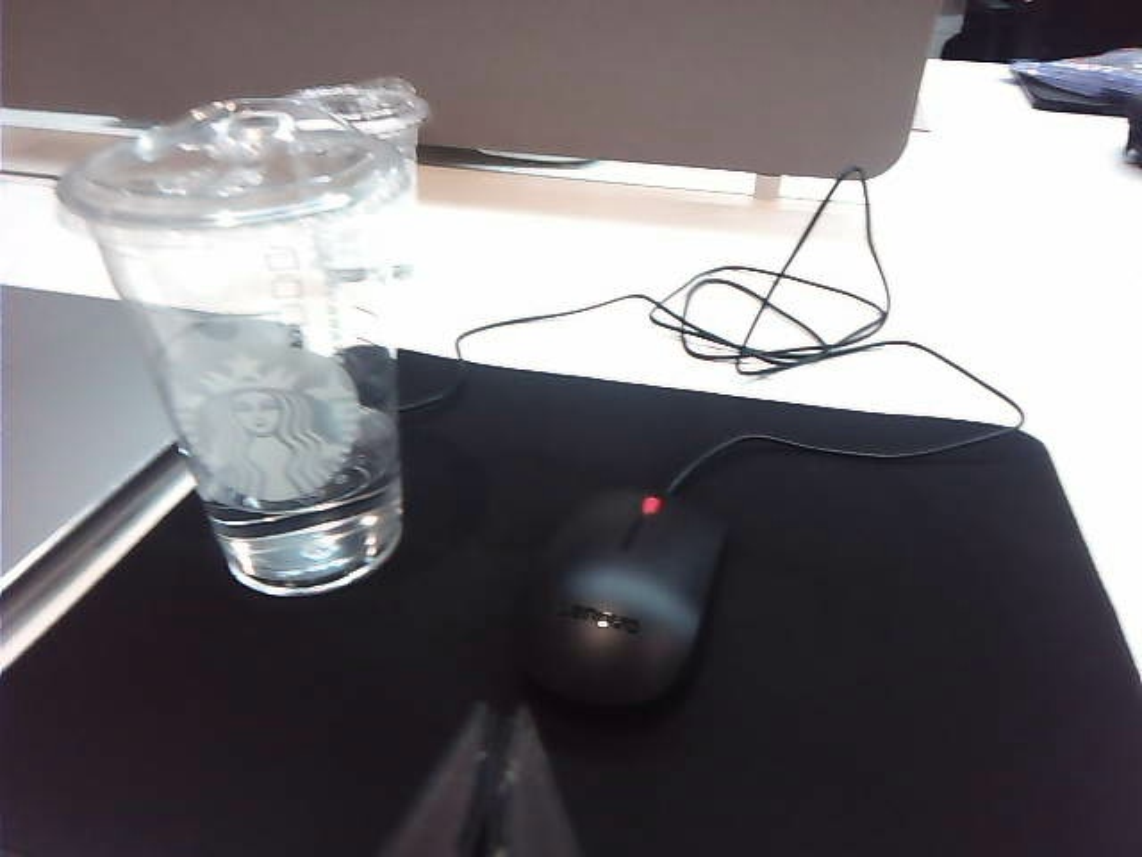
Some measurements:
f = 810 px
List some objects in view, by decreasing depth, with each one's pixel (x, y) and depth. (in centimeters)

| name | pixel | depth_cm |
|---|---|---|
| clear plastic cup | [389, 109] | 47.4 |
| silver laptop | [90, 463] | 32.8 |
| black mouse pad | [928, 657] | 27.5 |
| black computer mouse | [614, 611] | 25.0 |
| clear plastic cup | [252, 247] | 21.4 |

